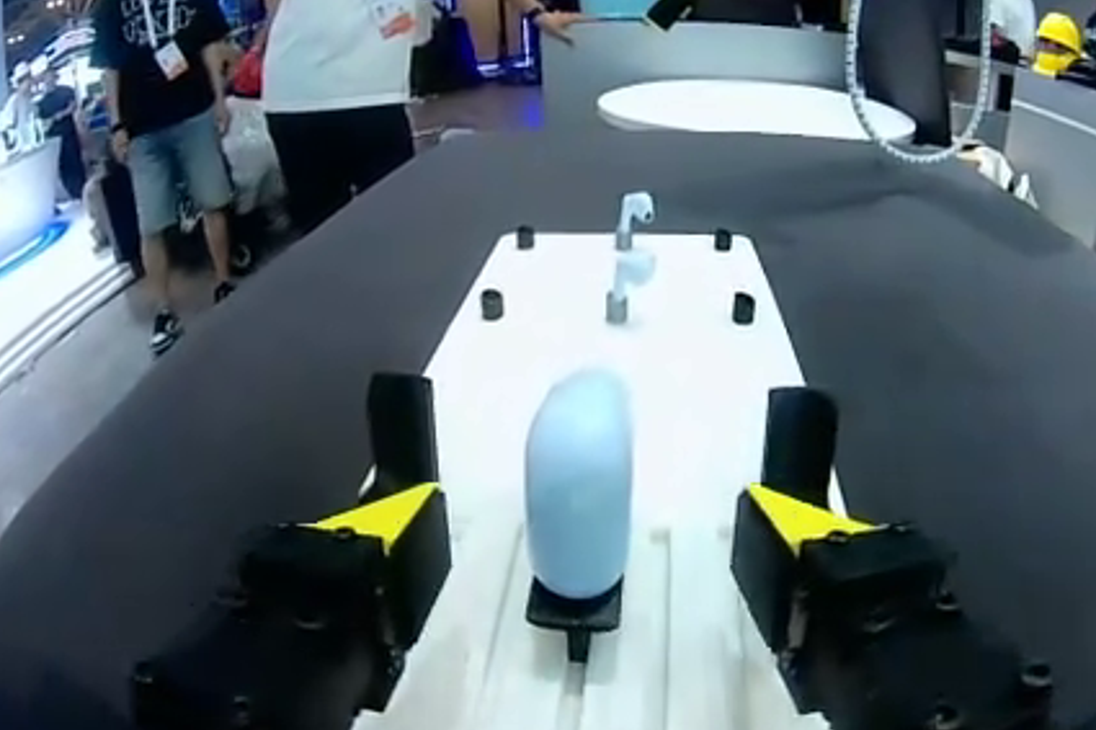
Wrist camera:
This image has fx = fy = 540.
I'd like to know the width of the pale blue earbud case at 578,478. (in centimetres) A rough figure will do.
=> 2 centimetres.
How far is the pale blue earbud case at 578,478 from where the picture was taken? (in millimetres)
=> 100 millimetres.
